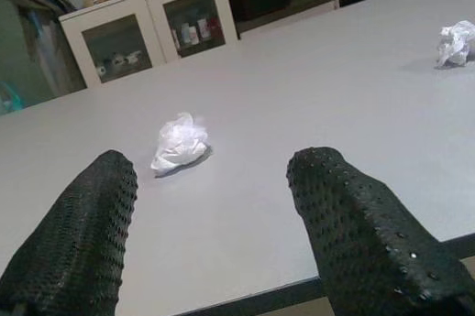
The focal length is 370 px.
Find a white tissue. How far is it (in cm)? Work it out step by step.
Pixel: (182, 144)
Opposite edges: (151, 163), (202, 126)
Size in pixels = sqrt((202 - 151)^2 + (163 - 126)^2) = 63 px
True size ≈ 6.4 cm
Distance = focal length * true size / size in pixels = 370 * 6.4 / 63 = 37.6 cm
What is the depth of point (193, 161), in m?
0.382
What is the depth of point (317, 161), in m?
0.090
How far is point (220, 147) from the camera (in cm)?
39.3
